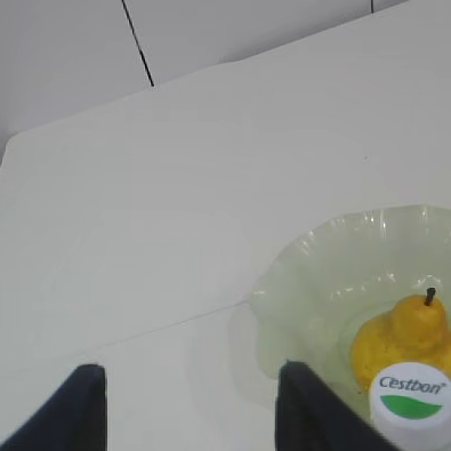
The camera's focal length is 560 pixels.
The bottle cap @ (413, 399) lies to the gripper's right.
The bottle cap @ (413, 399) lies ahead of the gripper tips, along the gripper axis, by 8.1 cm.
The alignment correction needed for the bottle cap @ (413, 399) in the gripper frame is 8.6 cm right and 5.5 cm down.
